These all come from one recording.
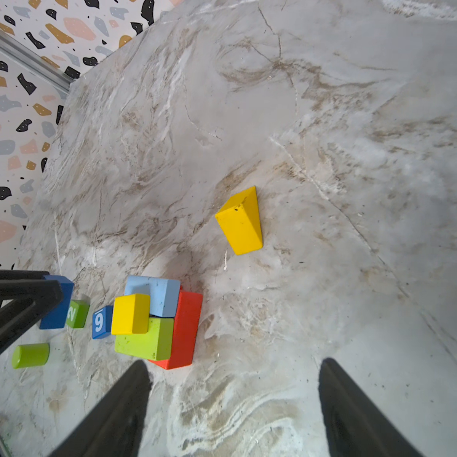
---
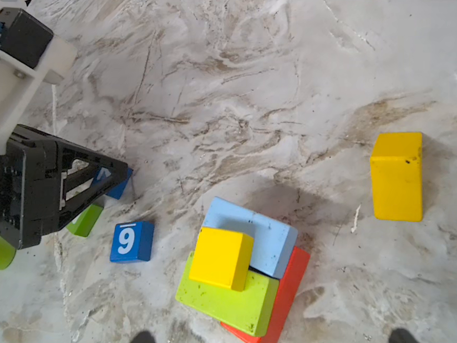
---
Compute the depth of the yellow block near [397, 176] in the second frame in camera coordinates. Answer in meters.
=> 0.217
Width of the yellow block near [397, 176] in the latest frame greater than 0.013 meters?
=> Yes.
